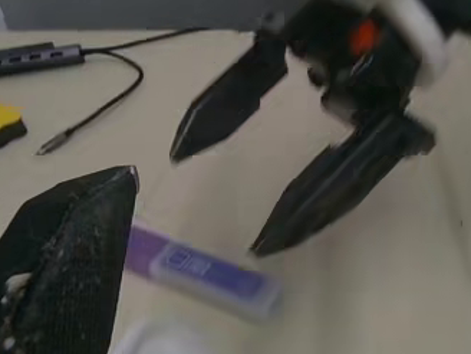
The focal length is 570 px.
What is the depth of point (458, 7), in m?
0.219
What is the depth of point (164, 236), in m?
0.354
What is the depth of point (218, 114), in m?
0.265
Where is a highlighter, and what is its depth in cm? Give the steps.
Position in the image: (200, 271)
Edge pixels: (192, 295), (209, 253)
Apparent size = √((209 − 192)² + (295 − 253)²) = 45 px
Real size ≈ 2.7 cm
Depth = focal length × real size / apparent size = 570 × 2.7 / 45 = 34.2 cm
